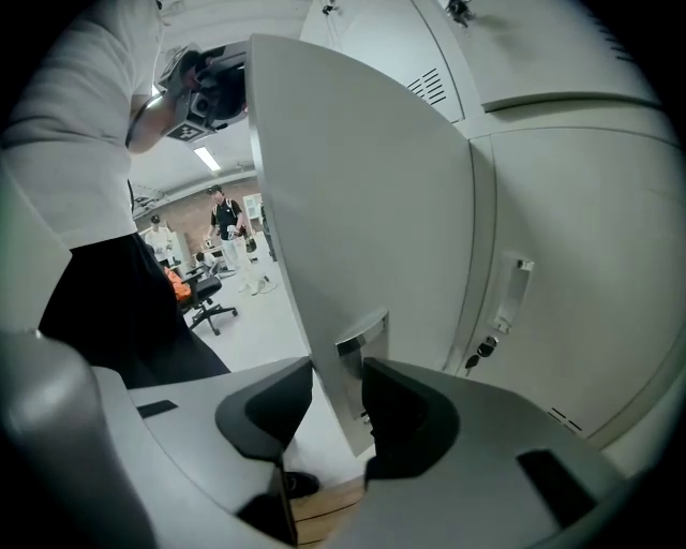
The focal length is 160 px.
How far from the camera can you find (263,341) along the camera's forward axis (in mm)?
1361

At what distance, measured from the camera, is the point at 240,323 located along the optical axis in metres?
1.601

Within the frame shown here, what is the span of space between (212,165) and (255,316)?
11.408 ft

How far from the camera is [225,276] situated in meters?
3.238

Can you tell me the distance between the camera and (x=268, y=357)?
3.896ft

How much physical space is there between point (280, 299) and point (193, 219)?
415.4 centimetres

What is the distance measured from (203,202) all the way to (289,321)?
4.620 metres

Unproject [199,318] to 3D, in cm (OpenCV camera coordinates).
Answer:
(-152.4, 46.2, 143.6)

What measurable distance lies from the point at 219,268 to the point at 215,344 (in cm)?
306.1

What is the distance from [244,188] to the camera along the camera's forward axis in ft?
12.969

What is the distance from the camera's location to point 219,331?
1.411m

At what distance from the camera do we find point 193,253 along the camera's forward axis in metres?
3.796

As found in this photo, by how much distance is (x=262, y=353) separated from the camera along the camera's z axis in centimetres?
122.8

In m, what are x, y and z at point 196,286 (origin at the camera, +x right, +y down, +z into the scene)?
(-1.419, 0.097, 1.320)

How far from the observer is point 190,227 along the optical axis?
11.754 ft

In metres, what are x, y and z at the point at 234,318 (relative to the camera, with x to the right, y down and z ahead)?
(-1.218, 0.492, 1.680)
